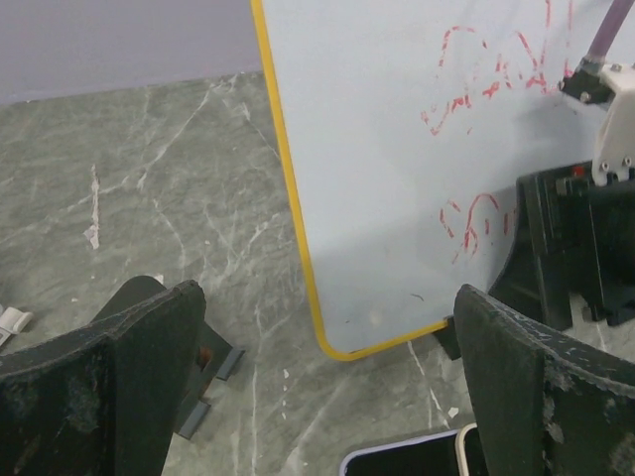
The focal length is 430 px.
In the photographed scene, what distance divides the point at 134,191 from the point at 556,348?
0.41 meters

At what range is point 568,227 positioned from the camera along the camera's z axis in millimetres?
243

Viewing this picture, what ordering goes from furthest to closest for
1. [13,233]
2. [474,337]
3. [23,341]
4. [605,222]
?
[13,233]
[23,341]
[605,222]
[474,337]

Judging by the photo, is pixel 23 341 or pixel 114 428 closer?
pixel 114 428

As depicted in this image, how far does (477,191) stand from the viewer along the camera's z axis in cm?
30.3

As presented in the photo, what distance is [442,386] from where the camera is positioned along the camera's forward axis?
0.32m

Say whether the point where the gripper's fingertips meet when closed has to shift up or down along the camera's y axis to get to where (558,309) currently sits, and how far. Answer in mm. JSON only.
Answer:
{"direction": "down", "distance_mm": 25}

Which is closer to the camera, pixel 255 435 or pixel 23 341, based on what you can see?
pixel 255 435

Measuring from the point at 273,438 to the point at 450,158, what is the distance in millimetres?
230

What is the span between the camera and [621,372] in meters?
0.07

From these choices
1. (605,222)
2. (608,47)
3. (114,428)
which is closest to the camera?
(114,428)

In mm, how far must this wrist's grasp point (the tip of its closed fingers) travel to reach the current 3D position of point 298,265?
232

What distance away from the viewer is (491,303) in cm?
11.6

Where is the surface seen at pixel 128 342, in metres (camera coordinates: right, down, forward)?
(-0.043, 0.024, 0.101)

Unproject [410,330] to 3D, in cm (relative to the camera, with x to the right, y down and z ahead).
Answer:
(7.0, 6.9, 31.7)

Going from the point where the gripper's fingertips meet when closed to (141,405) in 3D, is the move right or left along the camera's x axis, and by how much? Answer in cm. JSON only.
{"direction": "left", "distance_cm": 4.7}

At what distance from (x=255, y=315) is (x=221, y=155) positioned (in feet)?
0.62

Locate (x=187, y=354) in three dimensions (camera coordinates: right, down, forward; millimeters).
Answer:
(-41, 37, 137)

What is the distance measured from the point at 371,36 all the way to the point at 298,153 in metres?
0.08

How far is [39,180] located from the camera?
0.42 meters

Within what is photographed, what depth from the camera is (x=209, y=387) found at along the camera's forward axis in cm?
31.7

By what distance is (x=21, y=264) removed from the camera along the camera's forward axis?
0.37m

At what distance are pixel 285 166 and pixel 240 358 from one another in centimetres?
15.8

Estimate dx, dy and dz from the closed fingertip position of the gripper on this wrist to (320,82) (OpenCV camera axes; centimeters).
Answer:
(-0.1, -11.0, 10.5)

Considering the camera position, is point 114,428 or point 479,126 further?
point 479,126

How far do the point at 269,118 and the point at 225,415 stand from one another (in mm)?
323

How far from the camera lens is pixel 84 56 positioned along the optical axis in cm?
47.8
